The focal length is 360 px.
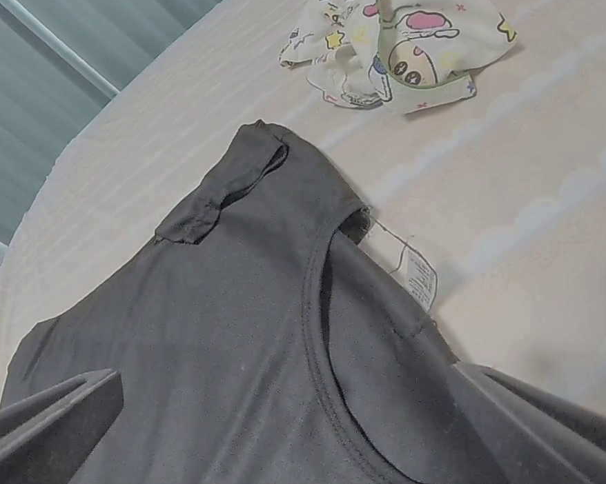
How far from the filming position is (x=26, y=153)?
1605 mm

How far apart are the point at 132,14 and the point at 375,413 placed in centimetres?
166.2

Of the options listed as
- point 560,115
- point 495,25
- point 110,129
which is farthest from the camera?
point 110,129

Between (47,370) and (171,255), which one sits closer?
(171,255)

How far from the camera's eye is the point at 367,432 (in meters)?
0.169

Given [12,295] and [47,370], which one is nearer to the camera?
[47,370]

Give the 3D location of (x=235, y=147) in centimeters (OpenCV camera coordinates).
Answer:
(-6.9, -9.6, 35.3)

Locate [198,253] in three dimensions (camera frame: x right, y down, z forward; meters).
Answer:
(-0.094, 0.011, 0.315)

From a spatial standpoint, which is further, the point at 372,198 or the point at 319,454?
the point at 372,198

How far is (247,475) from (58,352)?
0.337 meters

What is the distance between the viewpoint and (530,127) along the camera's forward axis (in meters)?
0.192

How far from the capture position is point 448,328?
0.173 metres

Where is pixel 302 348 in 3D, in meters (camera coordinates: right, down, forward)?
(0.000, 0.063, 0.209)

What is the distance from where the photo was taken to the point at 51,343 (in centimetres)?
40.5

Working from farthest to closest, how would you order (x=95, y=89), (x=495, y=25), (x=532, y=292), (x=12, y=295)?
(x=95, y=89)
(x=12, y=295)
(x=495, y=25)
(x=532, y=292)

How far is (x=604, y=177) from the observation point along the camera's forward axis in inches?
6.06

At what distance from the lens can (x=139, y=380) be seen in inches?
10.83

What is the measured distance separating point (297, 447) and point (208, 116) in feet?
1.448

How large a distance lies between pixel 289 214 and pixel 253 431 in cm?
14.8

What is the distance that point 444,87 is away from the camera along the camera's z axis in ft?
0.731

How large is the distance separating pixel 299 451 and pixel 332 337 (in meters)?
0.065

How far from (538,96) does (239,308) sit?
0.248m

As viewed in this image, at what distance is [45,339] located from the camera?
0.417m
